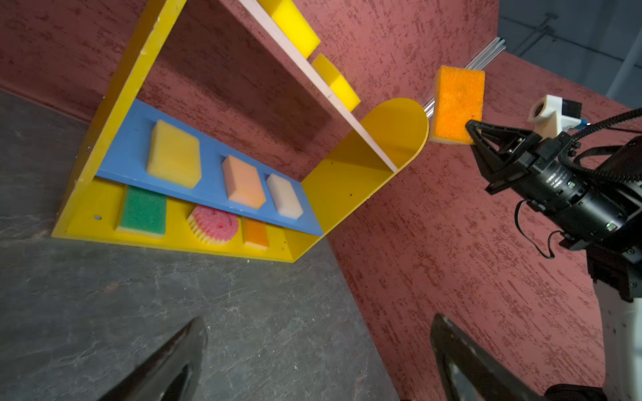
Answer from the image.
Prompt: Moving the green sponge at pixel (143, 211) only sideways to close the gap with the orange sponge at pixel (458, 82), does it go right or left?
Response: Right.

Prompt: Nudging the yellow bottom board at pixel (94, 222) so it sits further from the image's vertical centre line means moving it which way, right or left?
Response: Left.

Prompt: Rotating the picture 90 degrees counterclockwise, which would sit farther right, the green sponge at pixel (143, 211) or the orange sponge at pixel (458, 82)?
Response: The green sponge.

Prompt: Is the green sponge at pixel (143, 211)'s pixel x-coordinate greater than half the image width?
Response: No.

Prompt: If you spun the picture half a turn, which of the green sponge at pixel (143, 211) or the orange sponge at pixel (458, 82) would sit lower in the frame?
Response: The orange sponge.

